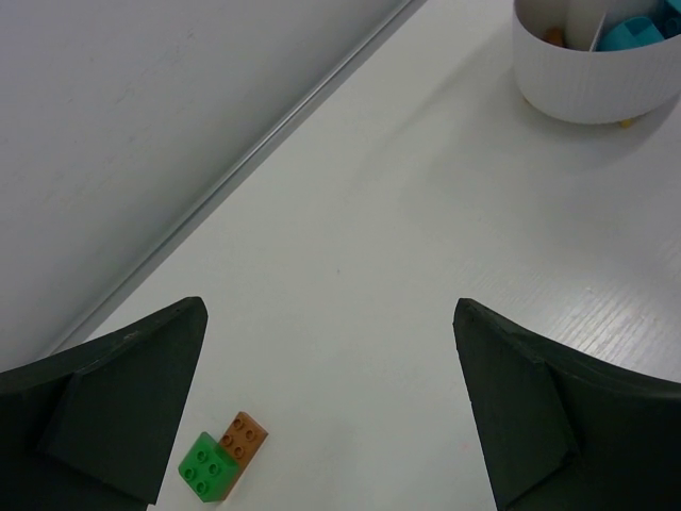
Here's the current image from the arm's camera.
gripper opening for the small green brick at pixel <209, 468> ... 4.3 centimeters
